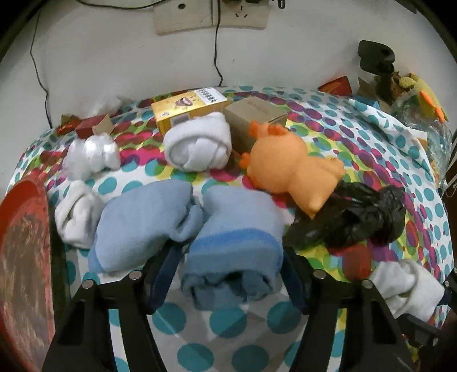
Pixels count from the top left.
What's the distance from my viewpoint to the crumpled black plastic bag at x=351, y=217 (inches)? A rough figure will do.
4 in.
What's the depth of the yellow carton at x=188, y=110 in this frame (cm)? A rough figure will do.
17 cm.
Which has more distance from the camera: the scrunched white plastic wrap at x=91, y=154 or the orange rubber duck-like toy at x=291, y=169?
The scrunched white plastic wrap.
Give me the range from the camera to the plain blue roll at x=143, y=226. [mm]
91 mm.
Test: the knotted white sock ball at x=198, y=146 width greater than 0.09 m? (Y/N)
N.
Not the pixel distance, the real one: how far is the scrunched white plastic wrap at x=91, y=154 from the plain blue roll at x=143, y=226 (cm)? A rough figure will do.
12 cm.
